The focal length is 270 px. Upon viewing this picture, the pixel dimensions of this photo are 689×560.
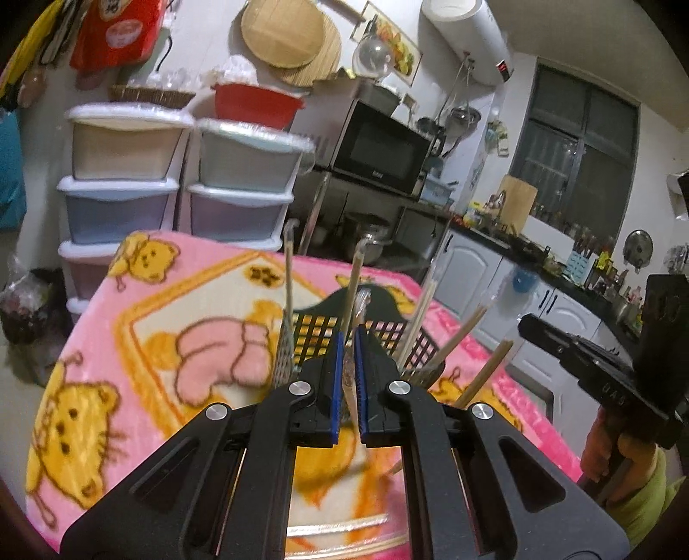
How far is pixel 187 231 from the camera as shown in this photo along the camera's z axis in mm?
647

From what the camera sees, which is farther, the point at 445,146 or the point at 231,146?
the point at 445,146

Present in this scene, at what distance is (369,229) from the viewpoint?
1138mm

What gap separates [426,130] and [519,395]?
3.958 feet

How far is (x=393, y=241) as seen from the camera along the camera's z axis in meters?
1.893

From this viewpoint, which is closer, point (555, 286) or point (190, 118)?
point (190, 118)

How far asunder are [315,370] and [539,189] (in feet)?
8.323

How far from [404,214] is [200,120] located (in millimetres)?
1600

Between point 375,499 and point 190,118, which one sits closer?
point 375,499

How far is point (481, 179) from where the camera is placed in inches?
77.75

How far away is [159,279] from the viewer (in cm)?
39.7

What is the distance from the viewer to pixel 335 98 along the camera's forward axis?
2.587 ft

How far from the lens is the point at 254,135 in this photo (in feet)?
1.871

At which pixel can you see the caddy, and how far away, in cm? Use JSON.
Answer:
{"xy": [319, 332], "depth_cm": 28.8}

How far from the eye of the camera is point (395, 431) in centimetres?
6.5

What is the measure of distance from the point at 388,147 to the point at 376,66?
0.558 meters

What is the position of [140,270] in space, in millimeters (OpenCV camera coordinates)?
(-384, -7, 393)

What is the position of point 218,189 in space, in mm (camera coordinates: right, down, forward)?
(-325, -220, 609)

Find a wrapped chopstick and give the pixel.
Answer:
[350,389]
